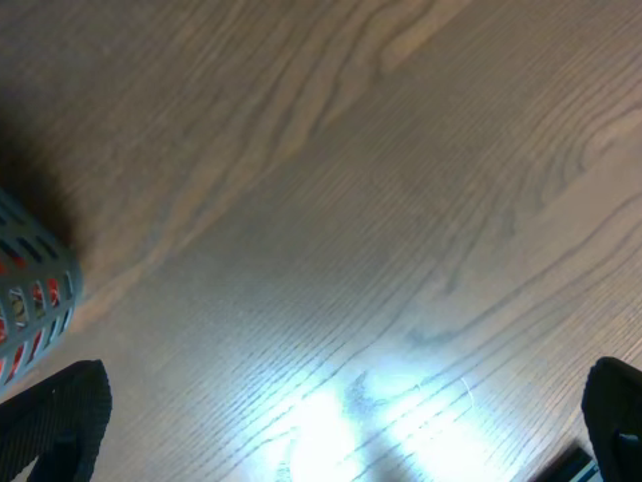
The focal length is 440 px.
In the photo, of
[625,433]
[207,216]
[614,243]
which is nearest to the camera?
[625,433]

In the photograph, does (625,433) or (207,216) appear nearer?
(625,433)

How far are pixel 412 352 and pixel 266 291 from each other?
0.139m

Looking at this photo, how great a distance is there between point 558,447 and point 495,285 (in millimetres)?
177

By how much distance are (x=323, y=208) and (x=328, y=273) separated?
55mm

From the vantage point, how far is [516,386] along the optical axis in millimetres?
393

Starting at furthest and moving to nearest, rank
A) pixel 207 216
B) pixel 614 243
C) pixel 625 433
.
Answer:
pixel 614 243
pixel 207 216
pixel 625 433

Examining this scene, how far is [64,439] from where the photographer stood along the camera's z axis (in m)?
0.085

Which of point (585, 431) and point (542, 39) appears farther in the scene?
point (585, 431)

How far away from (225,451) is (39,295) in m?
0.203

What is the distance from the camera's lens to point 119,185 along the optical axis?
0.345 meters

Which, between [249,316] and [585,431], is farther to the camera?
[585,431]

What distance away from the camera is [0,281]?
22.2 centimetres

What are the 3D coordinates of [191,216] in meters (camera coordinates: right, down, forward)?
(-0.101, -0.020, 0.352)

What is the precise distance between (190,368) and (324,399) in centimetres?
11.5

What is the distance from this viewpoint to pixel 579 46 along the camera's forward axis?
0.366 metres

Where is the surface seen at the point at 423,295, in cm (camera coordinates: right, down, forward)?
(9.0, 4.7, 37.6)

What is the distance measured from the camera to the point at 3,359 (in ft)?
0.715

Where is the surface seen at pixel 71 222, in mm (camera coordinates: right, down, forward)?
(-190, -14, 345)

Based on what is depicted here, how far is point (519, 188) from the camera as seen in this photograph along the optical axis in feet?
1.228

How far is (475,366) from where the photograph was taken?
38.7cm

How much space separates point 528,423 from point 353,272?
22.6 centimetres

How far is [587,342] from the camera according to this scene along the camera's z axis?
39.6cm
